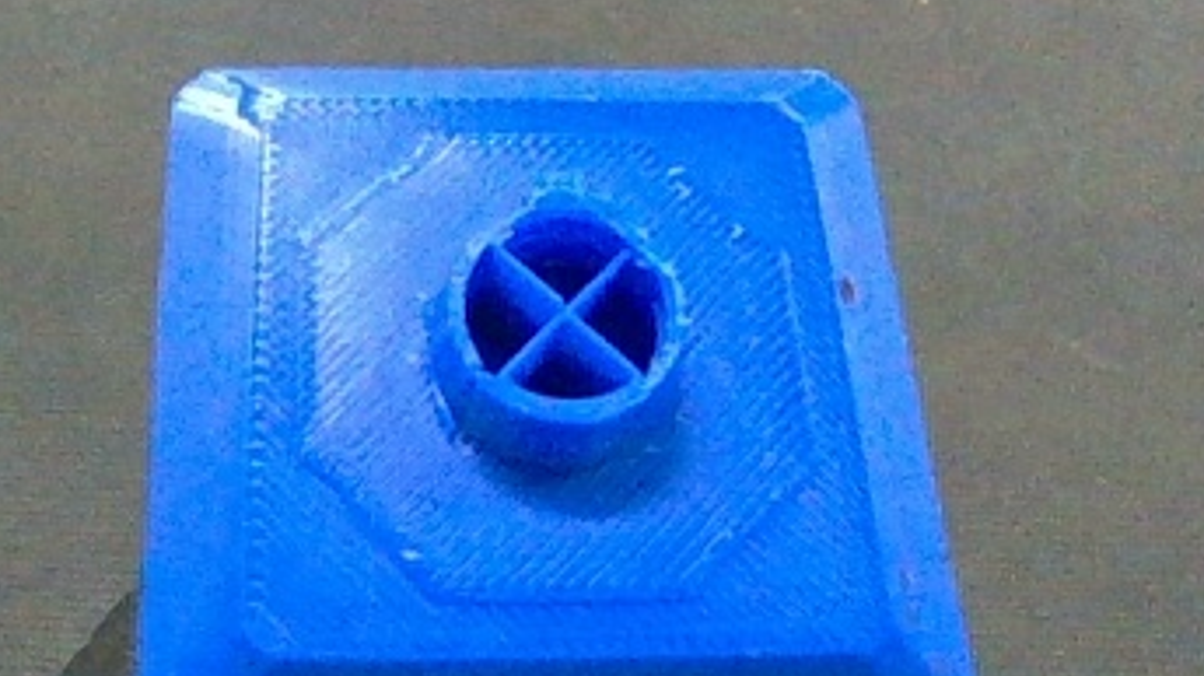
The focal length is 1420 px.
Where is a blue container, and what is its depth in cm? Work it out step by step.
Pixel: (551, 565)
Endpoints: (152, 471), (929, 471)
Size in the image = 929 - 152 = 777 px
Actual size ≈ 4.2 cm
Distance from the camera = focal length · actual size / size in the image = 1420 · 4.2 / 777 = 7.7 cm
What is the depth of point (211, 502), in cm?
7.3
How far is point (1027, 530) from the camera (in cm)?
32.9
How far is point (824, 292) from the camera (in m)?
0.079
